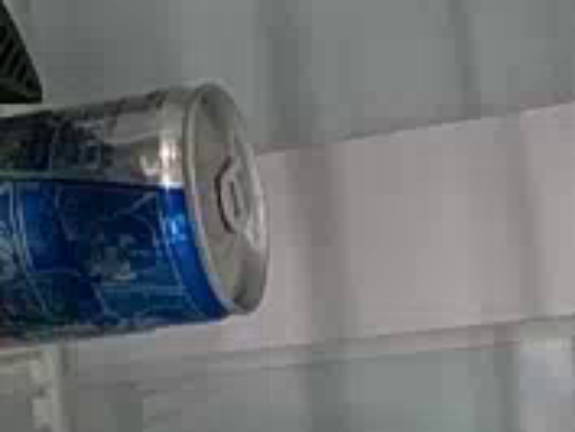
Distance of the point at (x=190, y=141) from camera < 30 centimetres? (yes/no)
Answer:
yes
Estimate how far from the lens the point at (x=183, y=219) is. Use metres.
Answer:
0.14 metres
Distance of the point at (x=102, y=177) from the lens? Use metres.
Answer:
0.14 metres
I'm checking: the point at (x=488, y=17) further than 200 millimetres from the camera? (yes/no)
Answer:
yes
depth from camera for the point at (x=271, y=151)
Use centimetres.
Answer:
32 centimetres
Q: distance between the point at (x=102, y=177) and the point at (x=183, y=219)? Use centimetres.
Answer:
2 centimetres
